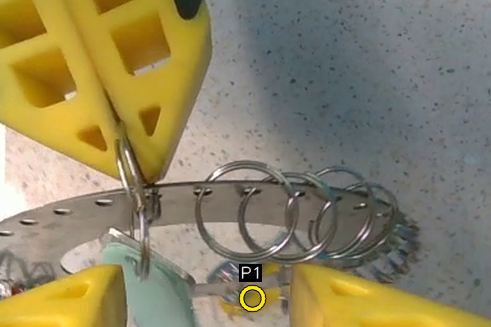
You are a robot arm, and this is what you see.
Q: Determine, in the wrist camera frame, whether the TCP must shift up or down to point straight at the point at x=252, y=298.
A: Down
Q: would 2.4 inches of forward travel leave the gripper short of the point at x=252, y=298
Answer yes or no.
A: Yes
